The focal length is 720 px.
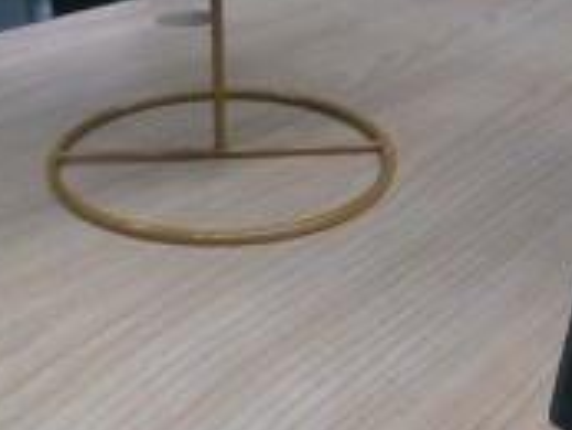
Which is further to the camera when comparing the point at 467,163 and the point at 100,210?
the point at 467,163

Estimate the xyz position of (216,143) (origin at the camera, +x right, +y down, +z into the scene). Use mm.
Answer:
(-33, -33, 337)

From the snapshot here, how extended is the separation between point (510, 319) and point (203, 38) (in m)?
0.343

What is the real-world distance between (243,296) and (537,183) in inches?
5.84

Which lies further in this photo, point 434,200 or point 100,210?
point 434,200

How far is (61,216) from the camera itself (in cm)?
28.8

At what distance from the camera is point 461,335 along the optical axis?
23.2 centimetres

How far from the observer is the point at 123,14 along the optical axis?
1.877 feet

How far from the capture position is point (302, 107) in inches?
15.55

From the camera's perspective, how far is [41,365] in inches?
8.16

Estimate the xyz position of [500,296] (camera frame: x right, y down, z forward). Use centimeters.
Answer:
(6.9, 2.7, 25.1)

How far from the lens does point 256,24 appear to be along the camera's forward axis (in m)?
0.543

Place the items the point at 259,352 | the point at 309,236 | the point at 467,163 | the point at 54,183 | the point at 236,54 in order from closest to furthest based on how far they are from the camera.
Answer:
1. the point at 259,352
2. the point at 309,236
3. the point at 54,183
4. the point at 467,163
5. the point at 236,54

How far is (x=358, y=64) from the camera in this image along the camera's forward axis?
462 millimetres

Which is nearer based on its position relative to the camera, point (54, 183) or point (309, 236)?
point (309, 236)

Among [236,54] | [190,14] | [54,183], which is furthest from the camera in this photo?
[190,14]

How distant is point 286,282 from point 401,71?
23.8 cm

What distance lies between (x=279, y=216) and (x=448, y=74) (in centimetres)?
19.8

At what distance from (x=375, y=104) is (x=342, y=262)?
0.159m

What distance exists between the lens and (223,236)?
0.892ft

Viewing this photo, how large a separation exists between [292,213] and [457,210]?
65 millimetres

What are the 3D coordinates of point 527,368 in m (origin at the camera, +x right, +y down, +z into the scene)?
(0.068, 0.045, 0.220)

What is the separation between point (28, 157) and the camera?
33.6 cm
